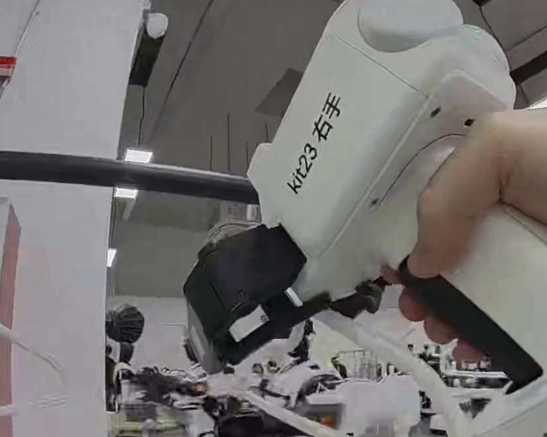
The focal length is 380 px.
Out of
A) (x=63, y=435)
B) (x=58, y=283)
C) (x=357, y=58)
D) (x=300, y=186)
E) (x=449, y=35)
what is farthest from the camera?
(x=58, y=283)

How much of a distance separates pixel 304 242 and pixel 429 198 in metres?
0.061

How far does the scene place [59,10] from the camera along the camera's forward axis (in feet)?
4.523

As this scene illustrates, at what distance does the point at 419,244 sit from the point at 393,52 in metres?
0.071

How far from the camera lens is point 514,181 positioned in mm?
110

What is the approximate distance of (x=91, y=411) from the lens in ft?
3.069

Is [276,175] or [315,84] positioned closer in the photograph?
[315,84]

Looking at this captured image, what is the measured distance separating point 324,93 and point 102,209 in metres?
1.193

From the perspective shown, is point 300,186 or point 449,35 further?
point 300,186

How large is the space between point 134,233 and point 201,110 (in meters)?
2.491

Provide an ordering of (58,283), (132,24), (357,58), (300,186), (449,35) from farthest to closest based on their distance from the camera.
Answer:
(132,24) → (58,283) → (300,186) → (357,58) → (449,35)

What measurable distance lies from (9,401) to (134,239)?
222.29 inches

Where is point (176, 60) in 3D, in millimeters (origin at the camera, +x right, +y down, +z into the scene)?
(-1075, -1867, 4064)

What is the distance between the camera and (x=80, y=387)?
37.31 inches

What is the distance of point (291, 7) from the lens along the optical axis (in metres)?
3.557

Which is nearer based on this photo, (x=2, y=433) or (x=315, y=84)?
(x=315, y=84)

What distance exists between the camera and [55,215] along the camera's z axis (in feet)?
3.597

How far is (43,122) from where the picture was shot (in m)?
1.180

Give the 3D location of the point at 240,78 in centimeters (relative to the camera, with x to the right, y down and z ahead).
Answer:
(-39.9, -182.4, 466.7)

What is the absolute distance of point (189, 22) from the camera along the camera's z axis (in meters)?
3.489

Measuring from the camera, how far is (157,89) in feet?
14.902

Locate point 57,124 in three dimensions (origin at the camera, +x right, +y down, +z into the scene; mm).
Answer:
(-769, -371, 1203)

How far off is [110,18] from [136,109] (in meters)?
3.534
